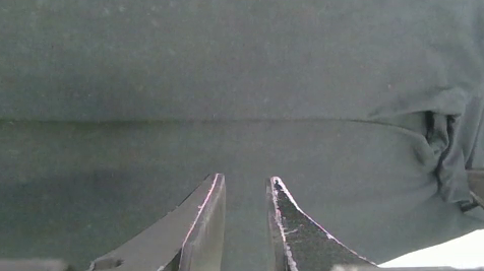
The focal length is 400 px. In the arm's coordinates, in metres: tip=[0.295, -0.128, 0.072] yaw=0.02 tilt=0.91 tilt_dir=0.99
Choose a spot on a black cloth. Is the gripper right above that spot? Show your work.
Black cloth: at (152, 30)
Going straight down, the gripper lands at: (172, 151)
Gap right in the picture ≈ -0.010 m
Gap up in the picture ≈ 0.059 m
Picture right, in the arm's axes = (cos(yaw), sin(yaw)) = (cos(0.02), sin(0.02)) = (1.000, 0.020)
Picture up, in the arm's axes = (-sin(yaw), cos(yaw)) = (-0.020, 1.000)
Move = gap right * picture right + gap up * picture up = -0.010 * (1.000, 0.020) + 0.059 * (-0.020, 1.000) = (-0.011, 0.059) m
Goal = tip + move = (0.295, -0.128) + (-0.011, 0.059) = (0.284, -0.069) m
Length of the move = sqrt((-0.011)^2 + 0.059^2) = 0.060 m
Lined up (within 0.02 m)? 0.060 >= 0.02, so no
